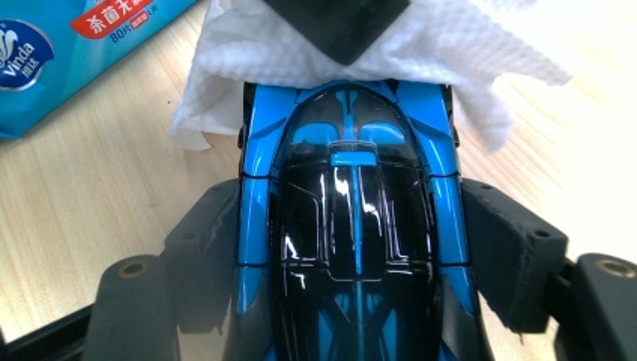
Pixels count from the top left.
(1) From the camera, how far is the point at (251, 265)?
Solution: From the look of it, the point at (251, 265) is 75 millimetres from the camera.
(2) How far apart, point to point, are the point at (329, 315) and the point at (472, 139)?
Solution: The segment joining the point at (329, 315) and the point at (472, 139) has a length of 159 millimetres.
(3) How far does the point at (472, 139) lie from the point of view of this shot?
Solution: The z-distance from the camera to the point at (472, 139) is 188 millimetres.
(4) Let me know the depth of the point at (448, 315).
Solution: In camera coordinates, the point at (448, 315) has a depth of 69 millimetres.
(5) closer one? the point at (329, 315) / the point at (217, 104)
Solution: Measured from the camera, the closer of the point at (329, 315) and the point at (217, 104) is the point at (329, 315).
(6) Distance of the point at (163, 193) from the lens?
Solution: The distance from the camera to the point at (163, 193) is 168 millimetres.
